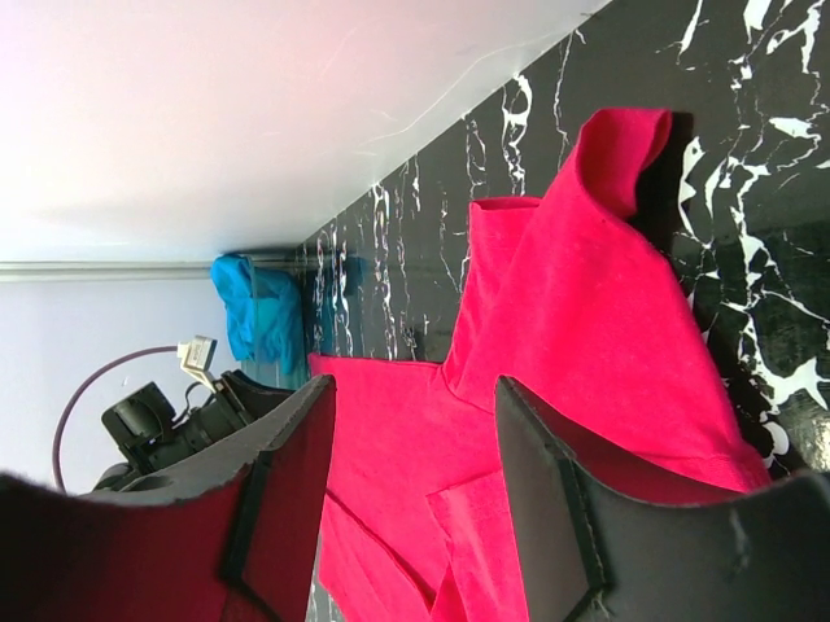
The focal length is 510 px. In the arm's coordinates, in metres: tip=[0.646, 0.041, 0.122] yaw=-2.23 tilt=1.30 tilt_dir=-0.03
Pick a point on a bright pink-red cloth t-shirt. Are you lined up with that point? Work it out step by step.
Bright pink-red cloth t-shirt: at (575, 310)
Spot straight below the gripper: (653, 369)
Offset right in the image ≈ -0.035 m
Offset up in the image ≈ 0.024 m
Image right, in the arm's axes = (cos(yaw), sin(yaw)) = (cos(-2.23), sin(-2.23)) = (-0.612, -0.790)
Image up, in the arm's axes = (-sin(yaw), cos(yaw)) = (0.790, -0.612)
Move = offset right * image right + offset up * image up = -0.035 * (-0.612, -0.790) + 0.024 * (0.790, -0.612) = (0.040, 0.013) m
Target = tip + move = (0.646, 0.041) + (0.040, 0.013) = (0.686, 0.054) m
Length of the move = sqrt(0.040^2 + 0.013^2) = 0.042 m
Lined up (within 0.02 m)? 0.042 >= 0.02, so no
